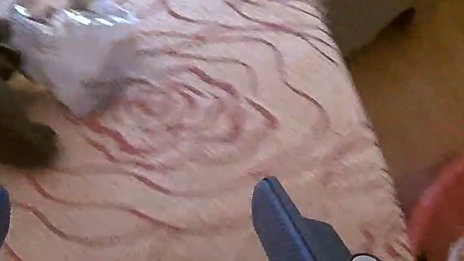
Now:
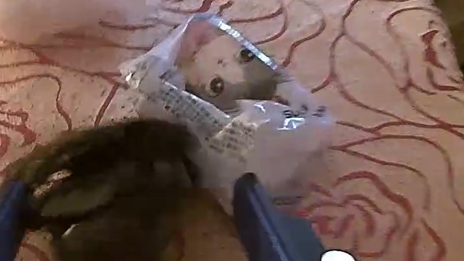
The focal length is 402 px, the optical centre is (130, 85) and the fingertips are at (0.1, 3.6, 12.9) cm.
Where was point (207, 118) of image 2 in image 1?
[36, 31]
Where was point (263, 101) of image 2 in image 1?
[72, 12]
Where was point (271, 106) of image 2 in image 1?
[76, 13]
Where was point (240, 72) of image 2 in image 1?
[65, 1]
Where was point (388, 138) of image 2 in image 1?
[213, 40]
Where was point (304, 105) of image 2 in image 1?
[108, 11]
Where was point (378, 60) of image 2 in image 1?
out of view
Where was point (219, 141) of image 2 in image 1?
[43, 45]
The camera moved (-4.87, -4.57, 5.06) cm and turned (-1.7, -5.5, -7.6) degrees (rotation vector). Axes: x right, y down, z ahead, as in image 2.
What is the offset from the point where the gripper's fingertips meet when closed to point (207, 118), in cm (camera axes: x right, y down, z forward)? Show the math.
In image 1: (36, 31)
Lens distortion: small
Corrected for the turn = (36, 31) rotated by (1.7, 5.5, 7.6) degrees = (84, 11)
Parallax in x = 84 − 207 = -123 px
Pixels from centre = 84 − 130 = -46 px
Depth = (focal length × move right − pixels from centre × move ahead) / parallax = (402 × (-4.87) − (-46) × 5.06) / (-123) = (-1957.74 − (-232.76)) / (-123) = -1724.98 / (-123) = 14.0 cm
Right of the camera = (x − centre x) × depth / focal length = (207 − 130) × 14.0 / 402 = 2.7 cm
Down from the camera = (y − centre y) × depth / focal length = (118 − 85) × 14.0 / 402 = 1.1 cm
Offset = (right, down, depth) − fingertips = (2.7, 1.1, 14.0) − (0.1, 3.6, 12.9) = (2.6, -2.5, 1.1) cm
If I closed now, would that point be between the fingertips? no
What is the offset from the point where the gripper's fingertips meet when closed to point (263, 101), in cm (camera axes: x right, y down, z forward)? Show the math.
In image 1: (72, 12)
Lens distortion: small
Corrected for the turn = (72, 12) rotated by (1.7, 5.5, 7.6) degrees = (122, -4)
Parallax in x = 122 − 263 = -141 px
Pixels from centre = 122 − 130 = -8 px
Depth = (focal length × move right − pixels from centre × move ahead) / parallax = (402 × (-4.87) − (-8) × 5.06) / (-141) = (-1957.74 − (-40.48)) / (-141) = -1917.26 / (-141) = 13.6 cm
Right of the camera ≈ 4.7 cm
Down from the camera ≈ 0.6 cm
Offset = (right, down, depth) − fingertips = (4.7, 0.6, 13.6) − (0.1, 3.6, 12.9) = (4.6, -3.0, 0.7) cm
If I closed now, would that point be between the fingertips? no
